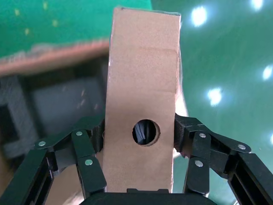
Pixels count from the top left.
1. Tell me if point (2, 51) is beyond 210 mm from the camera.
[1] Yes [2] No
1
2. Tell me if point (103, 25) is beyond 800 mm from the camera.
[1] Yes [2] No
2
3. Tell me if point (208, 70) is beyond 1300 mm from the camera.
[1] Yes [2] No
2
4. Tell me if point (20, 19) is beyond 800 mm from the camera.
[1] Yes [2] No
2
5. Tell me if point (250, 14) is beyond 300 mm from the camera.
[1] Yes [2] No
1
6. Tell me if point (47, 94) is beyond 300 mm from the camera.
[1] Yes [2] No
1
